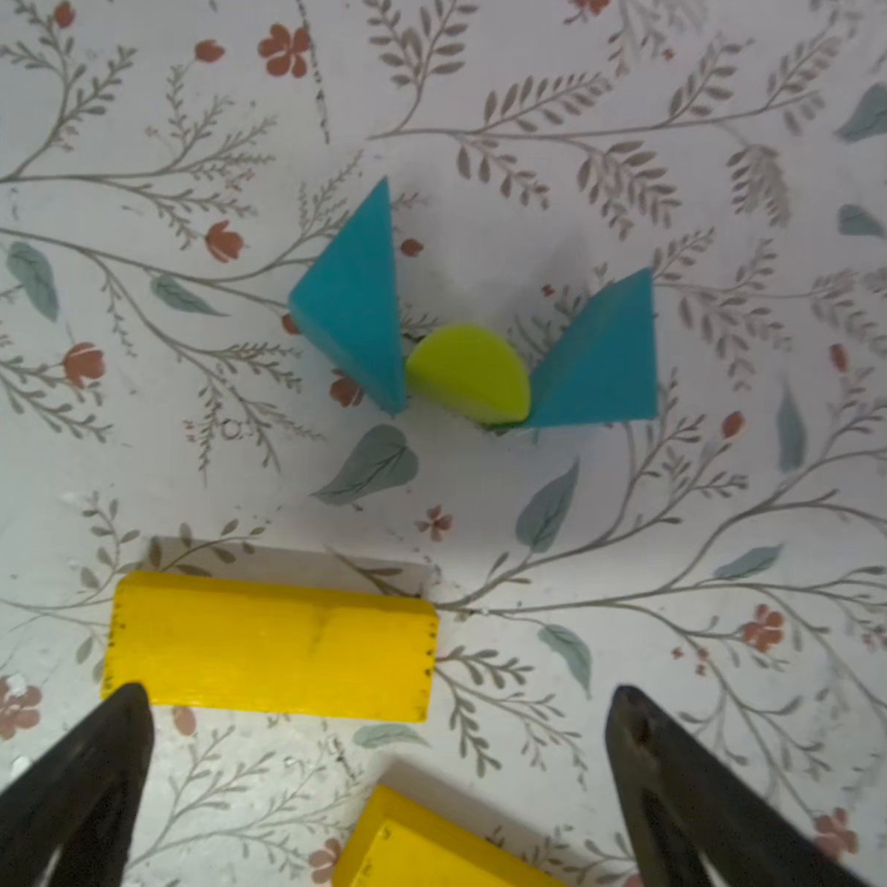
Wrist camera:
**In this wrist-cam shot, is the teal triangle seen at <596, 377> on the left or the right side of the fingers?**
Right, I think.

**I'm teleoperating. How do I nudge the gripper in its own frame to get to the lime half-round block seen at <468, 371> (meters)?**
You'd move 0.022 m right, 0.043 m up and 0.062 m forward.

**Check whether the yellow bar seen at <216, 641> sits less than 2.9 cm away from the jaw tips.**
No.

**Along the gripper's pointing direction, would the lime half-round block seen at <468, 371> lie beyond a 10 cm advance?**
No.

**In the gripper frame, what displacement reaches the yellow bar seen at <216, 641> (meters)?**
The hand-frame displacement from the fingertips to the yellow bar seen at <216, 641> is 0.046 m left, 0.020 m down and 0.035 m forward.

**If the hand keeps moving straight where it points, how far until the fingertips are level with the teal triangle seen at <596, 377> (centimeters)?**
Approx. 6.8 cm.

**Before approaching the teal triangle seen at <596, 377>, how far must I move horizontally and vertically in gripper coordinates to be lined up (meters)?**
Aligning the claw with the teal triangle seen at <596, 377> in gripper coordinates takes 0.059 m right and 0.040 m up.

